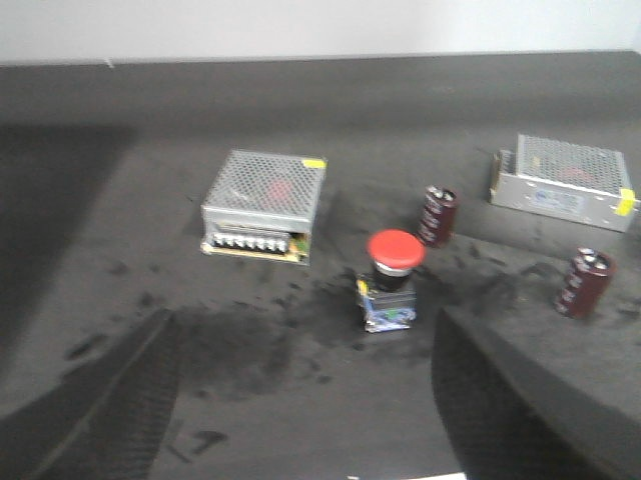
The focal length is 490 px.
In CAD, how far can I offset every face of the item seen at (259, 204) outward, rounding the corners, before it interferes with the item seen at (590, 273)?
205 mm
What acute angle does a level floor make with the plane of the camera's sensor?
51 degrees
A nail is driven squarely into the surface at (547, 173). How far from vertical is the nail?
2 degrees
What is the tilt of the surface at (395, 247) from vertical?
83 degrees
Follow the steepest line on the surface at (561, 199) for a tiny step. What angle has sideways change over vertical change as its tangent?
0 degrees
